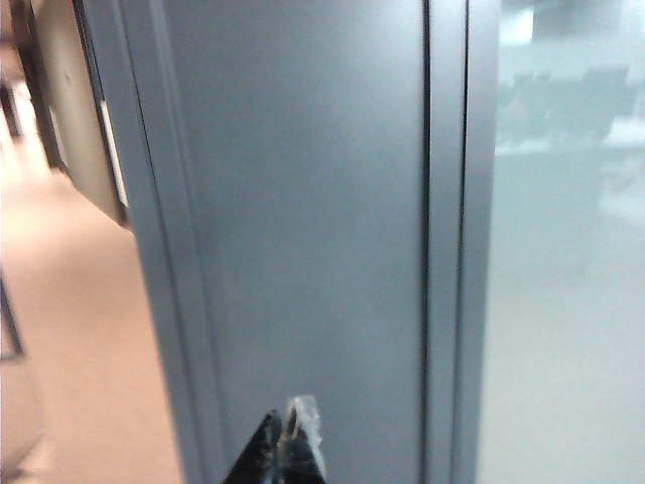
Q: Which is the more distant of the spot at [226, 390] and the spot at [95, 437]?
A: spot at [95, 437]
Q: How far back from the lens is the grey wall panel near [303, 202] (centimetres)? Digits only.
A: 39.7
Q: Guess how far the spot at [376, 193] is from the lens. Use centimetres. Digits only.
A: 39.7
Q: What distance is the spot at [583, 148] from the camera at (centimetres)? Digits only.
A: 41.2
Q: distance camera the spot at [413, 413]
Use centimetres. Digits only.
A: 45.6
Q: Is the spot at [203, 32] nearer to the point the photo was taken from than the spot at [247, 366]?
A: yes
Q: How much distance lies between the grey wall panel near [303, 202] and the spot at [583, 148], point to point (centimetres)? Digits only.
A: 25.4
